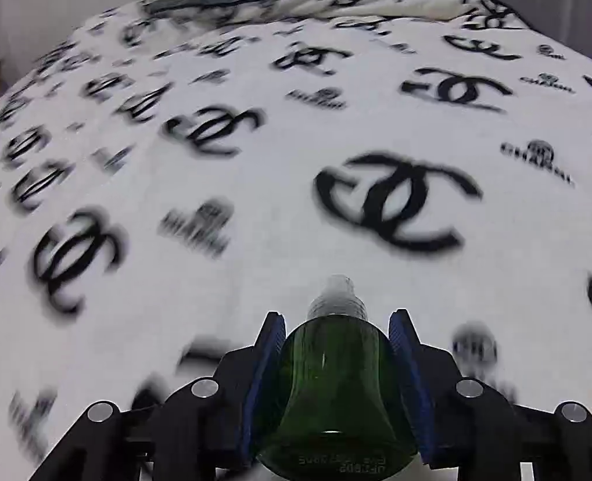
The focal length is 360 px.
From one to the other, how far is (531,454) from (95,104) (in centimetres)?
65.9

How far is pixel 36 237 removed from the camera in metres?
0.278

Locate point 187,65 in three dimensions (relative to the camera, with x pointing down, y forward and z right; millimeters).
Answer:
(-275, 503, -179)

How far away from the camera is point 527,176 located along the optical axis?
22.7 cm

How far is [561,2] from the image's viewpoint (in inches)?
47.15

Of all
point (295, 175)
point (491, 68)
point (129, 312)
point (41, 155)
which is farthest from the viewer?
point (41, 155)

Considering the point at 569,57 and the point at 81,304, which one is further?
the point at 569,57

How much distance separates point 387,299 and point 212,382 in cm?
12.6

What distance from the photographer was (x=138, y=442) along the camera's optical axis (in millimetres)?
65

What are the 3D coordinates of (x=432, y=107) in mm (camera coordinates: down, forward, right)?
(-128, 306, 128)

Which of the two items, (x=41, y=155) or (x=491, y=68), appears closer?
(x=491, y=68)

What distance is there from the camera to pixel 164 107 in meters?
0.405

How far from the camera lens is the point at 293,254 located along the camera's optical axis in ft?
0.713

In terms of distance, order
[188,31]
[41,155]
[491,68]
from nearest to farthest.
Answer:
[491,68] < [41,155] < [188,31]

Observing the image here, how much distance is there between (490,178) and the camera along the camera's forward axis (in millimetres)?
231

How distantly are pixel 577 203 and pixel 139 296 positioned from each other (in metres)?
0.312

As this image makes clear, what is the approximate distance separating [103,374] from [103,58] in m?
0.730

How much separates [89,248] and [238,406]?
23.8cm

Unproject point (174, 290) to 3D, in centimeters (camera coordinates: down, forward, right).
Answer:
(3.1, 21.2, -7.6)

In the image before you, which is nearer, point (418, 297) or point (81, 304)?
point (418, 297)

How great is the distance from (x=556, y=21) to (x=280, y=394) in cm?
224.8

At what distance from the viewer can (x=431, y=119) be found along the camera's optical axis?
0.960ft

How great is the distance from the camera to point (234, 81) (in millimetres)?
413
